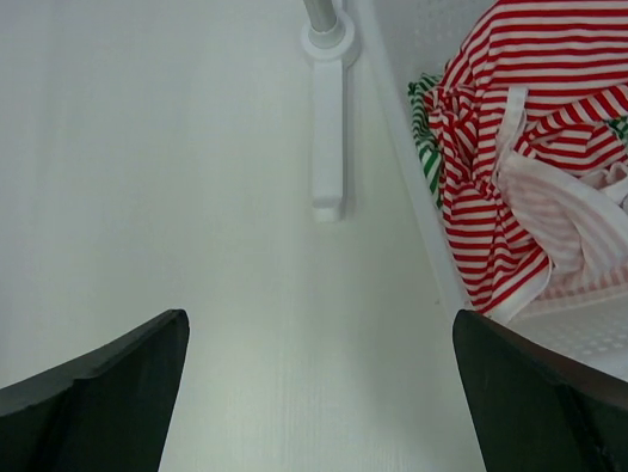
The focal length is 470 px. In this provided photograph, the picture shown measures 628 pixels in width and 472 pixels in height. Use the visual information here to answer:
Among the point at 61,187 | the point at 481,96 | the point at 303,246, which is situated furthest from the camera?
the point at 61,187

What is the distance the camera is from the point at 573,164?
338mm

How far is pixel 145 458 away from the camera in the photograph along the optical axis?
0.112 meters

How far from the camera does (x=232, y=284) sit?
0.463 m

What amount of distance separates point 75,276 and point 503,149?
17.08 inches

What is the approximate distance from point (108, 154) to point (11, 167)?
120mm

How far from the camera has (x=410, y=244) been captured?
439 millimetres

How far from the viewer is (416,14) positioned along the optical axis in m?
0.413

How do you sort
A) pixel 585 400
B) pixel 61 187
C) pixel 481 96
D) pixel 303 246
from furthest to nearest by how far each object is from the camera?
pixel 61 187 → pixel 303 246 → pixel 481 96 → pixel 585 400

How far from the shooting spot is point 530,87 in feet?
1.089

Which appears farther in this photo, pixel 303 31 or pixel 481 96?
pixel 303 31

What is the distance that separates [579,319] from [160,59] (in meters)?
0.490

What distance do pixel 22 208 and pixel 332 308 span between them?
36.4 cm

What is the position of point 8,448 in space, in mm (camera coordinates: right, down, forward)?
(-43, 30, 65)

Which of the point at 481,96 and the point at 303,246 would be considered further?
the point at 303,246

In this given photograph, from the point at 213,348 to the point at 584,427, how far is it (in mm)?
416

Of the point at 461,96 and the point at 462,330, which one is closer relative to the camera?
the point at 462,330

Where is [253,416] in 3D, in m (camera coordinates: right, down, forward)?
(-0.057, 0.171, 0.437)

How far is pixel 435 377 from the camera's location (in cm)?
41.5

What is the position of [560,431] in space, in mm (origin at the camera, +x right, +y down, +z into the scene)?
(44, 35, 80)

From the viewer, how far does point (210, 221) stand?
479mm

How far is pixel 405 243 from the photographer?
0.440 meters

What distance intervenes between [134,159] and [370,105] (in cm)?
25.6
